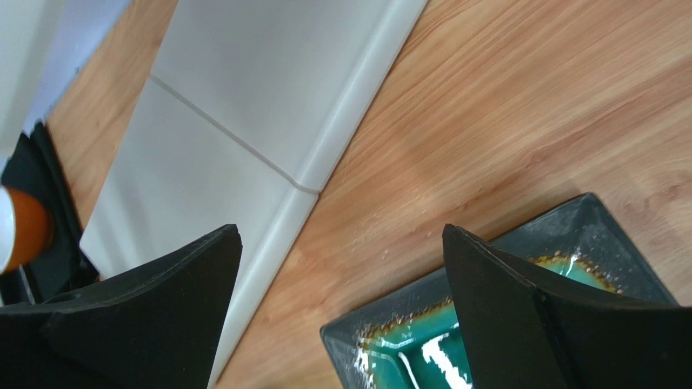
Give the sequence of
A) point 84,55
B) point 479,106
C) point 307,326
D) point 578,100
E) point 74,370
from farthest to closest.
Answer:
1. point 84,55
2. point 307,326
3. point 479,106
4. point 578,100
5. point 74,370

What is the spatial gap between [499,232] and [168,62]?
0.36 metres

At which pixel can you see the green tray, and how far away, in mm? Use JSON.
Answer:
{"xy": [414, 344], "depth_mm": 247}

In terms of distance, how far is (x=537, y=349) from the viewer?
0.244 ft

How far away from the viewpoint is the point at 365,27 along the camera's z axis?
263 mm

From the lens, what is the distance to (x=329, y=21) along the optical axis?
0.28 m

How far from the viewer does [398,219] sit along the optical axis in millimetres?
270

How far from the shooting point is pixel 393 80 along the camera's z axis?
27.8 cm

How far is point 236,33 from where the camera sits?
1.066ft

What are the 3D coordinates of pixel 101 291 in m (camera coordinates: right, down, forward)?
(-0.056, 0.023, 0.080)

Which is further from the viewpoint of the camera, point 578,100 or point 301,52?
point 301,52

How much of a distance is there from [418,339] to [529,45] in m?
0.22

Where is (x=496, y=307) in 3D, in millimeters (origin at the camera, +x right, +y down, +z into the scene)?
(42, 31, 95)

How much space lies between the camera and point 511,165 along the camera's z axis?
9.26 inches

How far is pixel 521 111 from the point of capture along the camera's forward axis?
0.768ft

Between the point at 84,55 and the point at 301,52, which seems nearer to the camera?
the point at 301,52

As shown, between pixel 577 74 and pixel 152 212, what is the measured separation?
0.40 m

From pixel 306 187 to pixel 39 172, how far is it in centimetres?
46.6
